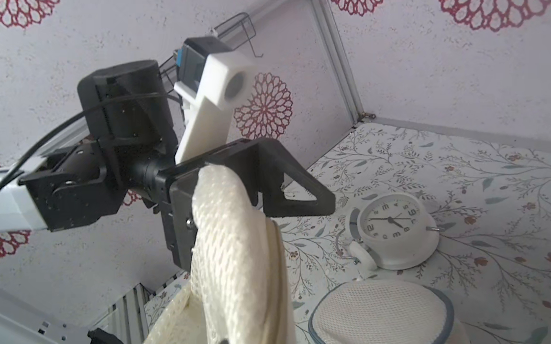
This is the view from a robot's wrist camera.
the alarm clock near column 394, row 234 depth (from camera) (millimetres):
504
range the alarm clock near column 394, row 234 to point column 113, row 147 (millimetres):
411
point column 448, row 323 z distance from camera (millimetres):
354
point column 12, row 74 depth value (millimetres):
564
